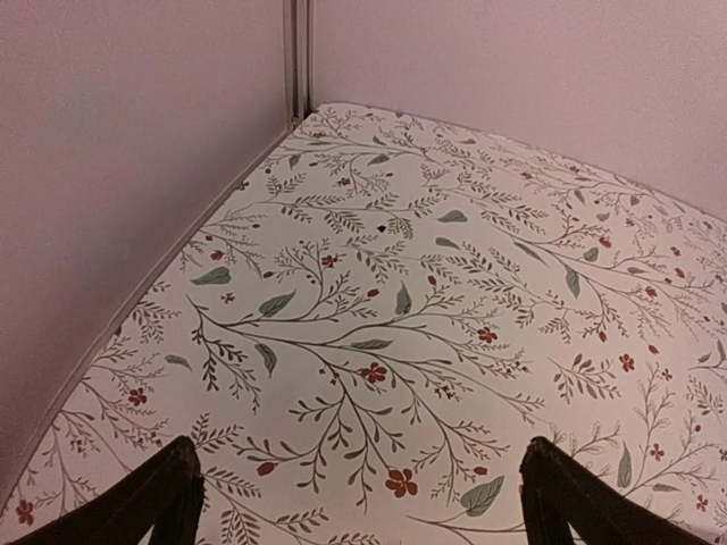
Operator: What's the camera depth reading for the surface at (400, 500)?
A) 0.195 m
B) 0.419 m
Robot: A
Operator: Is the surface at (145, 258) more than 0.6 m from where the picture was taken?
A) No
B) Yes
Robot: A
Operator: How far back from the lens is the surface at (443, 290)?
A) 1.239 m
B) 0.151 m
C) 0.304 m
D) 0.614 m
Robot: C
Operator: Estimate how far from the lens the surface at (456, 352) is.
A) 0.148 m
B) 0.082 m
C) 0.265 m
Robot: C
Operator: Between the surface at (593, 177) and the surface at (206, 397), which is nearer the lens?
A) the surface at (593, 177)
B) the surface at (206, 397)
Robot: B
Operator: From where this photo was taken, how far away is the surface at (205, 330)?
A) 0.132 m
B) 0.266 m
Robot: B
